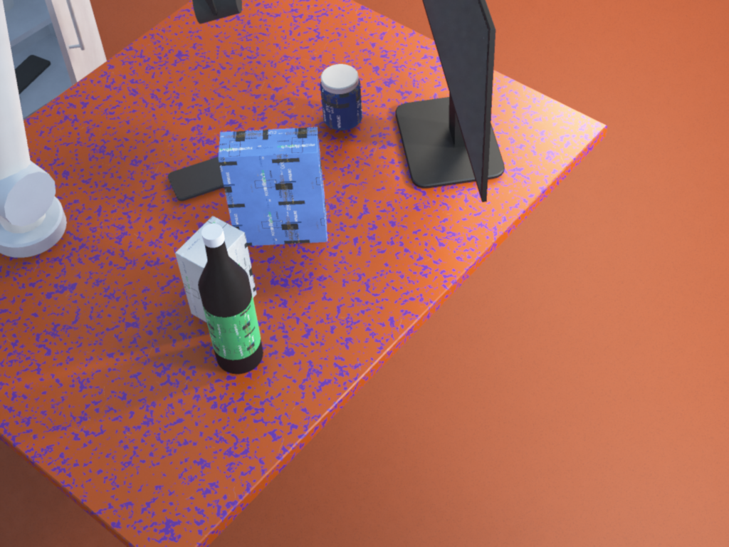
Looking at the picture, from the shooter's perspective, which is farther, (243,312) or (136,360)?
(136,360)

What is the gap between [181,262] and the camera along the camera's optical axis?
1.821 meters

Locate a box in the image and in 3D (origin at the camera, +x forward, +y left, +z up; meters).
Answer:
[274,185], at (1.904, 0.147, 0.143)

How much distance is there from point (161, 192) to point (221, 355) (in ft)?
1.384

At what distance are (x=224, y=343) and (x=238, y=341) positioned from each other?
2.3 cm

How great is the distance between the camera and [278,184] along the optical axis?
190.1 centimetres

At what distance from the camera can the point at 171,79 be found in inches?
90.61

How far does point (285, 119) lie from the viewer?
7.268 ft

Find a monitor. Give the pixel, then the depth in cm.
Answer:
(468, 103), 186.1 cm

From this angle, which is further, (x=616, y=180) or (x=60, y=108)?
(x=616, y=180)

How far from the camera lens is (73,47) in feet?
8.908

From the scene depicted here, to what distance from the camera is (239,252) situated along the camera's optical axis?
184.4cm

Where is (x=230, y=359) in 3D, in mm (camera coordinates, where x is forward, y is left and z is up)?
(1822, 209, -134)

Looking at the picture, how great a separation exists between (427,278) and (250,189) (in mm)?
329

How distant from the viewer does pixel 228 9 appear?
212.6 centimetres

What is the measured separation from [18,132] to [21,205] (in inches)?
5.12

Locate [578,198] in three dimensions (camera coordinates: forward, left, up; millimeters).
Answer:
(2905, -532, 187)

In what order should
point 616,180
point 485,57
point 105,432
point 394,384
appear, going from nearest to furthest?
1. point 485,57
2. point 105,432
3. point 394,384
4. point 616,180

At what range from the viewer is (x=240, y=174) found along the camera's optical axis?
6.175ft
